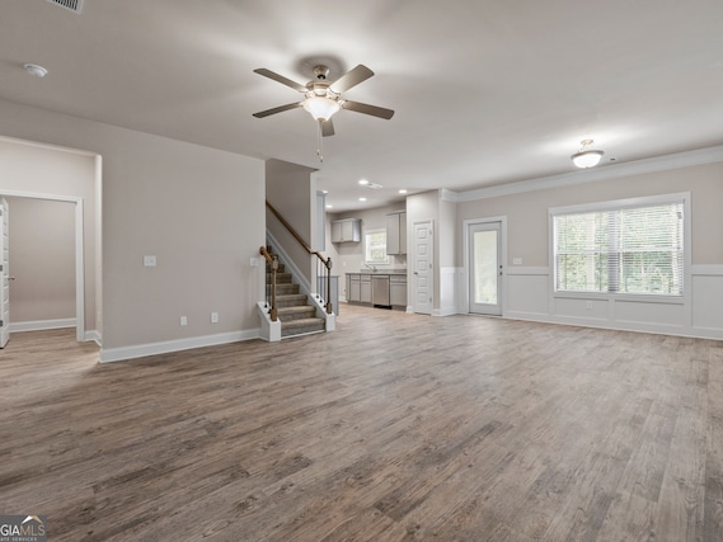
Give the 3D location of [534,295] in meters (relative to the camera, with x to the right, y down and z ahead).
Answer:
(3.30, 0.46, 6.88)

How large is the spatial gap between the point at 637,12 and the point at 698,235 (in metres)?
4.34

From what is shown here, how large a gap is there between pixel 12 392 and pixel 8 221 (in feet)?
13.7

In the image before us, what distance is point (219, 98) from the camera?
11.7 feet

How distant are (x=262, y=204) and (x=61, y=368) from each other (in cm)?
313

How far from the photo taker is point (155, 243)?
183 inches

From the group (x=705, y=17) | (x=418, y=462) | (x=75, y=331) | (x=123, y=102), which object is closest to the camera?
(x=418, y=462)

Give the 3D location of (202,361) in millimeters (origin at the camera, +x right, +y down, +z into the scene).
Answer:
(-1802, 1027, 4225)

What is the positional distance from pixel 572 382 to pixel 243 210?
4.66 m

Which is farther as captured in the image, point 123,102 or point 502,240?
point 502,240

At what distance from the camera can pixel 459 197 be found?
26.4ft

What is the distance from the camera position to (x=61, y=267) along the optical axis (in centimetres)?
659

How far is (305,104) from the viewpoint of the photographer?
122 inches

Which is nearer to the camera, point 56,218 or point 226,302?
point 226,302

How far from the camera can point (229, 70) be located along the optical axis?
3.06 m

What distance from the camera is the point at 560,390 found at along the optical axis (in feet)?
10.1

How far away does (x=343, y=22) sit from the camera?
2436 millimetres

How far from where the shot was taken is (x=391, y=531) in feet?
4.81

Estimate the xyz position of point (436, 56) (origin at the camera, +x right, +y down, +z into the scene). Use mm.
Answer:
(582, -1657, 2808)

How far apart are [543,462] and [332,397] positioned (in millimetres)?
1611

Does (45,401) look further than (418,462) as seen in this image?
Yes

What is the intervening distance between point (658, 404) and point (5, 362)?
21.3 ft

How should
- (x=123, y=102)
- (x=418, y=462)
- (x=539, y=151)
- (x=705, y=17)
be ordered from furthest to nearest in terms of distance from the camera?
(x=539, y=151) > (x=123, y=102) > (x=705, y=17) > (x=418, y=462)
